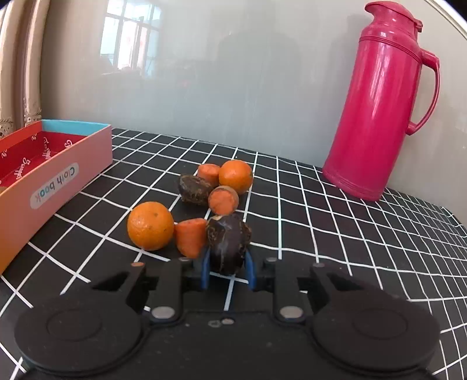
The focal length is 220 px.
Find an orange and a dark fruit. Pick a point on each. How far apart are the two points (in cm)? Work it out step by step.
Orange: pixel (149, 224), depth ≈ 15.5 cm
Dark fruit: pixel (195, 190), depth ≈ 22.2 cm
Difference in the image plane ≈ 3.8 cm
Depth difference = 22.2 - 15.5 = 6.7 cm
Straight-line distance = sqrt(difference in the image plane^2 + depth difference^2) = sqrt(3.8^2 + 6.7^2) = 7.7 cm
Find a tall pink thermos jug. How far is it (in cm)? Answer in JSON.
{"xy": [375, 123], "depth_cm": 28.1}
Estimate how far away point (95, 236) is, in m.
0.170
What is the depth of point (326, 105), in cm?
37.9
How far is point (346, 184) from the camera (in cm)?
34.0
